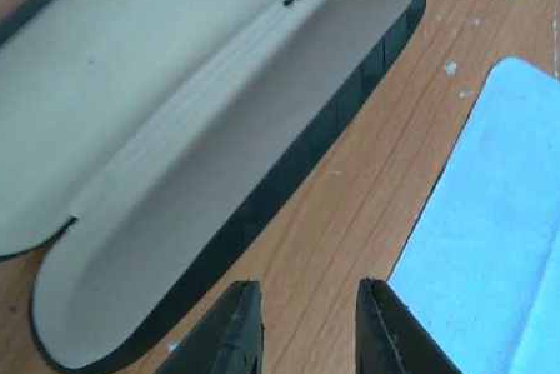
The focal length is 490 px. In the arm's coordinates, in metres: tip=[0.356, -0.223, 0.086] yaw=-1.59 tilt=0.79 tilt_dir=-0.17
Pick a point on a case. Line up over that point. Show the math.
Case: at (140, 115)
Spot straight below the gripper: (274, 311)
Gap right in the picture: about -0.051 m
Gap up in the picture: about 0.068 m
Picture right, in the arm's axes = (cos(yaw), sin(yaw)) = (cos(-1.59), sin(-1.59)) = (-0.019, -1.000)
Picture up, in the arm's axes = (-sin(yaw), cos(yaw)) = (1.000, -0.019)
Move = gap right * picture right + gap up * picture up = -0.051 * (-0.019, -1.000) + 0.068 * (1.000, -0.019) = (0.069, 0.050) m
New position = tip + move = (0.356, -0.223) + (0.069, 0.050) = (0.425, -0.173) m
Distance to move = sqrt(0.069^2 + 0.050^2) = 0.085 m
Lined up before the move (within 0.02 m)? 0.085 >= 0.02, so no
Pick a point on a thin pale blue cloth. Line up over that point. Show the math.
Thin pale blue cloth: at (551, 265)
Spot straight below the gripper: (274, 311)
Gap right in the picture: about 0.106 m
Gap up in the picture: about 0.017 m
Picture right, in the arm's axes = (cos(yaw), sin(yaw)) = (cos(-1.59), sin(-1.59)) = (-0.019, -1.000)
Picture up, in the arm's axes = (-sin(yaw), cos(yaw)) = (1.000, -0.019)
Move = gap right * picture right + gap up * picture up = 0.106 * (-0.019, -1.000) + 0.017 * (1.000, -0.019) = (0.015, -0.106) m
New position = tip + move = (0.356, -0.223) + (0.015, -0.106) = (0.371, -0.329) m
Distance to move = sqrt(0.015^2 + (-0.106)^2) = 0.107 m
Lined up before the move (within 0.02 m)? 0.107 >= 0.02, so no
